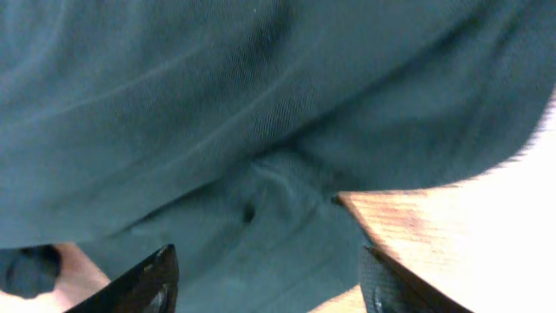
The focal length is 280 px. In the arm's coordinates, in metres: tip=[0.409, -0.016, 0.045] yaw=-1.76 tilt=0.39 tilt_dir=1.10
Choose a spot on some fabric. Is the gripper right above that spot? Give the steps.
Fabric: at (200, 112)
Where the gripper would land: (313, 196)
Gap right in the picture ≈ -0.060 m
Gap up in the picture ≈ 0.038 m
Picture right, in the arm's axes = (cos(yaw), sin(yaw)) = (cos(-1.76), sin(-1.76)) = (-0.188, -0.982)
Picture up, in the arm's axes = (-sin(yaw), cos(yaw)) = (0.982, -0.188)
Move = gap right × picture right + gap up × picture up = -0.060 × (-0.188, -0.982) + 0.038 × (0.982, -0.188) = (0.049, 0.052) m
Goal = tip + move = (0.409, -0.016) + (0.049, 0.052) = (0.458, 0.036) m
Distance to move = √(0.049² + 0.052²) = 0.071 m
Lined up (within 0.02 m)? 0.071 ≥ 0.02, so no
